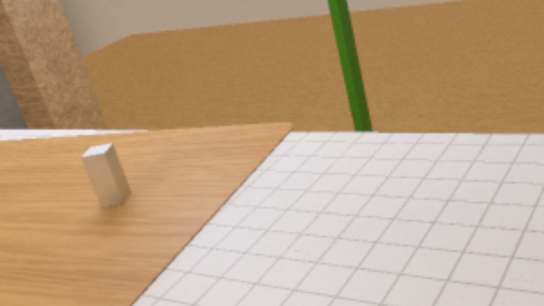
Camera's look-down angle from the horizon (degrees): 22
